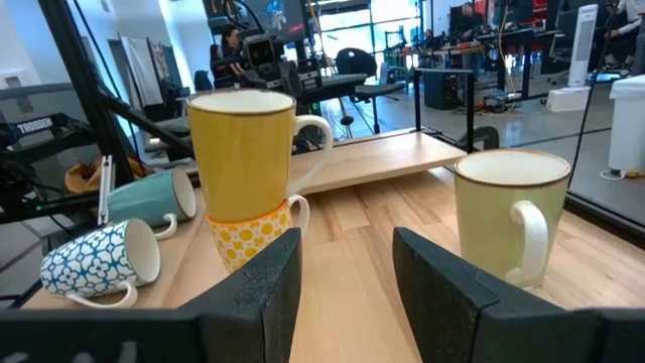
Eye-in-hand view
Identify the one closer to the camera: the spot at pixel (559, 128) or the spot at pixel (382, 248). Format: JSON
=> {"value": "spot at pixel (382, 248)"}
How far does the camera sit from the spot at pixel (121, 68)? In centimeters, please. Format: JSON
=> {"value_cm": 366}
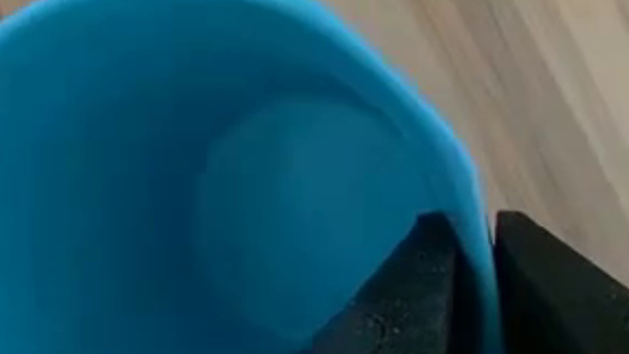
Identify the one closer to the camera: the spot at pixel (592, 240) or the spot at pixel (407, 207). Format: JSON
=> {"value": "spot at pixel (407, 207)"}
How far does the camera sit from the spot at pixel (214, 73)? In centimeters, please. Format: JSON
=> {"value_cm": 14}
